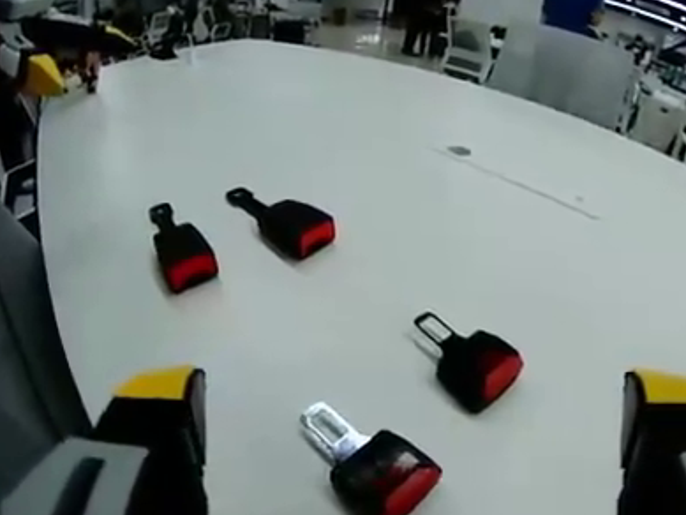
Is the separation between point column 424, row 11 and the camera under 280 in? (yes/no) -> Yes.
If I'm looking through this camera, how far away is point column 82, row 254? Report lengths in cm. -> 33.6 cm.
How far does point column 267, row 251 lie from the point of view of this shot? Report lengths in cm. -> 36.2 cm.
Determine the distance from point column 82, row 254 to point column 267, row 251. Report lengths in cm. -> 21.7 cm.
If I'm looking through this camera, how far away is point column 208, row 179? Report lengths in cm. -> 47.2 cm.
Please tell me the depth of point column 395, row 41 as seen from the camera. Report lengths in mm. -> 5350 mm.
